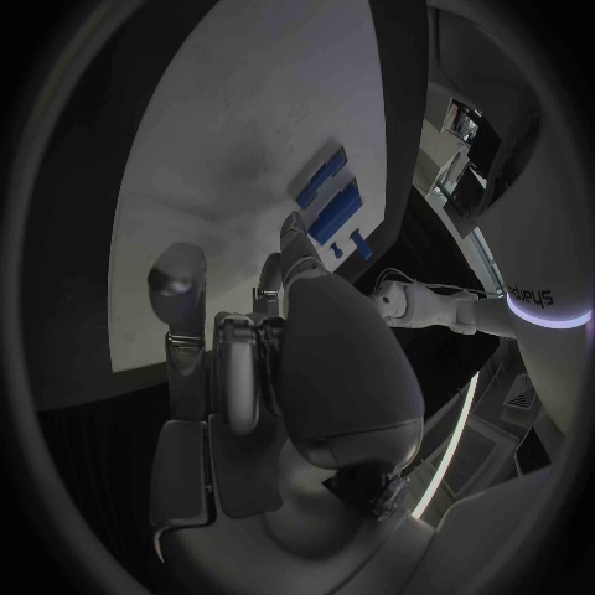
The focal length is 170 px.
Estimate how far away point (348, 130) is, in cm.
11.4
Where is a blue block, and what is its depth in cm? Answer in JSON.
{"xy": [340, 158], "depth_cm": 12.0}
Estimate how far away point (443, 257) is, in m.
0.971
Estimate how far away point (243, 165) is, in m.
0.095
